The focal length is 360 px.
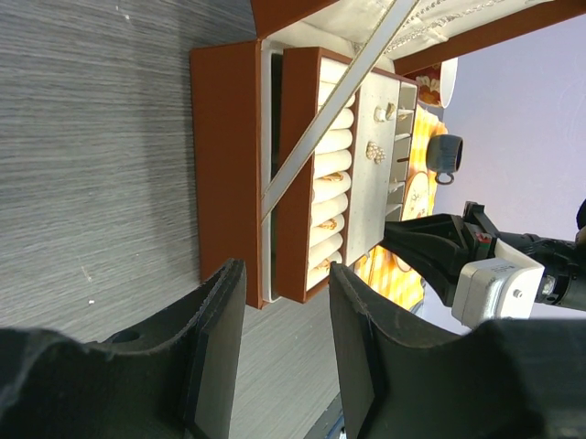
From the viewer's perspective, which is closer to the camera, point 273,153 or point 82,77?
point 82,77

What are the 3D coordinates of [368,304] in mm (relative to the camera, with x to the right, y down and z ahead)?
(19, 22, 94)

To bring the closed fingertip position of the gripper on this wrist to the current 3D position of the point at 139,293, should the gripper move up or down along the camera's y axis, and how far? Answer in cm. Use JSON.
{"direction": "down", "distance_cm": 2.9}

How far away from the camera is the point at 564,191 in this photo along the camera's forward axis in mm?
789

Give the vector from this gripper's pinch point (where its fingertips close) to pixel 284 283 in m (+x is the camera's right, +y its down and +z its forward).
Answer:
(-0.003, 0.024, 0.097)

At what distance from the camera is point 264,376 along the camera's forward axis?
0.380 meters

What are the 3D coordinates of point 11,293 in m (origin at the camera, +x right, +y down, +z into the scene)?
(-0.137, 0.035, 0.173)

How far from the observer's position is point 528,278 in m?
0.225

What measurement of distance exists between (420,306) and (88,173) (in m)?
0.984

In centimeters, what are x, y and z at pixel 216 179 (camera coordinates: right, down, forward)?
(-5.2, -2.8, 24.3)

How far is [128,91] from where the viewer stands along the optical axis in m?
0.204

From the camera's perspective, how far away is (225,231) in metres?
0.250

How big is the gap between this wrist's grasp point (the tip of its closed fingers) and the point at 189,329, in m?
0.076

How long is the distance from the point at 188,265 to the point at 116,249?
2.35 inches

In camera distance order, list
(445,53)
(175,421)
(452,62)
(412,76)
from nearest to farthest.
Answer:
1. (175,421)
2. (445,53)
3. (412,76)
4. (452,62)

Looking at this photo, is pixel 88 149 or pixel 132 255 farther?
pixel 132 255

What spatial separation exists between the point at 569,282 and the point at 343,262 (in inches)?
7.00

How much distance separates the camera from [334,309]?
0.124 meters

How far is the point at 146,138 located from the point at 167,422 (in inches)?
7.50

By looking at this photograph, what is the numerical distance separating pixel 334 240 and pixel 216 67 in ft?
0.470

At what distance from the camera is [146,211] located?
0.747 ft

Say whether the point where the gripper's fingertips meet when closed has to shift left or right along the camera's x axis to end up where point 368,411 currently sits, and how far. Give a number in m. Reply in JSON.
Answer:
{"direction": "right", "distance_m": 0.019}

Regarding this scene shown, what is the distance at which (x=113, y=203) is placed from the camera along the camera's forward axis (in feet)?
0.683

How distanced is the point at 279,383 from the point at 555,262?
0.302 meters

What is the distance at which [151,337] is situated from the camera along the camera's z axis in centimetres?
6.8

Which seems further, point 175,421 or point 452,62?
point 452,62

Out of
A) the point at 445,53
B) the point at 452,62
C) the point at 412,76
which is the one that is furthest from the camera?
the point at 452,62
